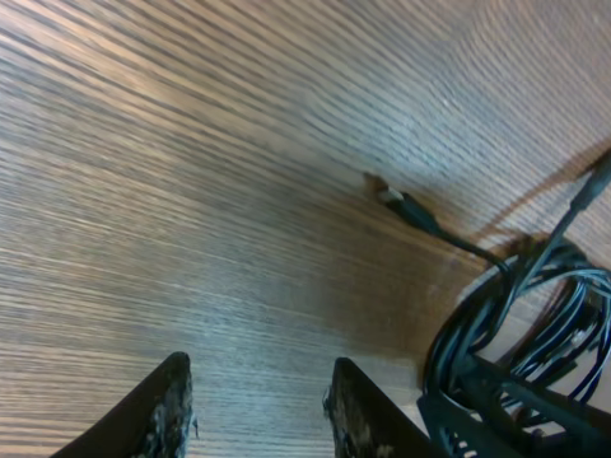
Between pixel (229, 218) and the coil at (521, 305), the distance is 0.184 m.
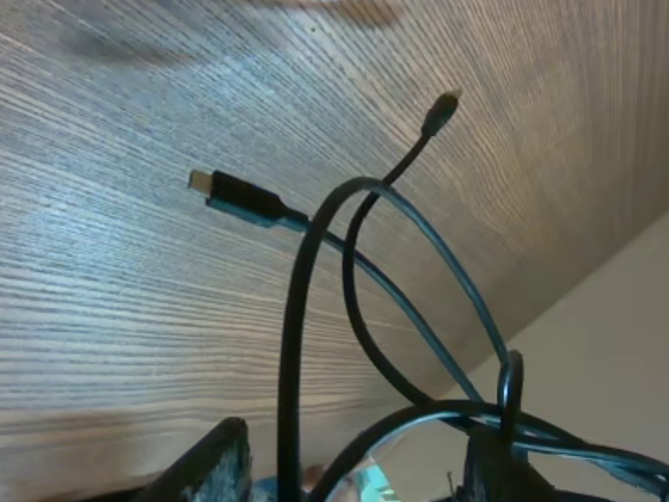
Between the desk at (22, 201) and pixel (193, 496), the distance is 0.158 m.
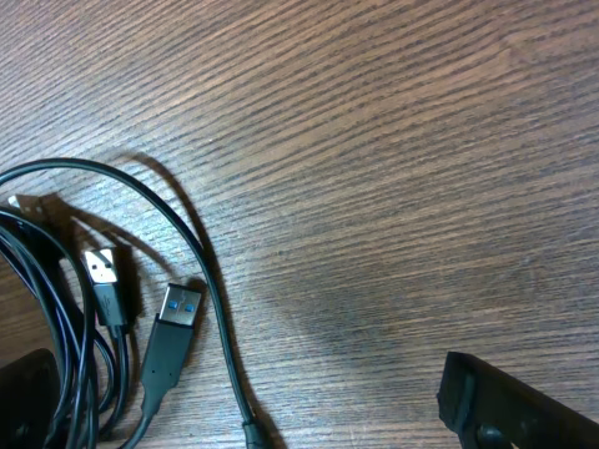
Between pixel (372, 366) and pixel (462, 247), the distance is 0.046 m.
